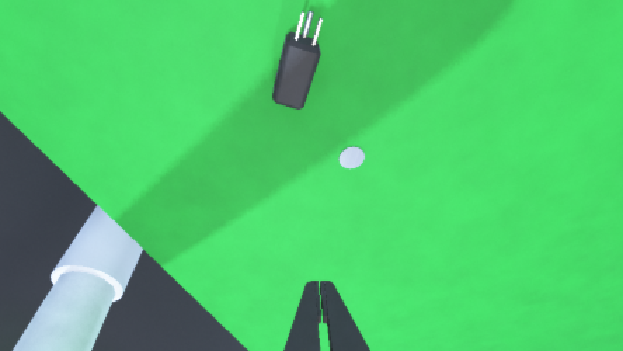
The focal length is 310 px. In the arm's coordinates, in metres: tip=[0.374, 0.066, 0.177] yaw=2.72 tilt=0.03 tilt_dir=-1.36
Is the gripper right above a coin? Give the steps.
Coin: pixel (351, 157)
Spot straight below the gripper: (304, 93)
Gap right in the image ≈ 0.048 m
Gap up in the image ≈ -0.075 m
Image right, in the arm's axes = (cos(yaw), sin(yaw)) = (cos(2.72), sin(2.72)) = (-0.912, 0.409)
Image up, in the arm's axes = (-sin(yaw), cos(yaw)) = (-0.409, -0.912)
Move = gap right * image right + gap up * image up = 0.048 * (-0.912, 0.409) + (-0.075) * (-0.409, -0.912) = (-0.013, 0.088) m
Target = tip + move = (0.374, 0.066) + (-0.013, 0.088) = (0.361, 0.154) m
Distance to move = sqrt((-0.013)^2 + 0.088^2) = 0.089 m
Lined up (within 0.02 m)? 0.089 >= 0.02, so no
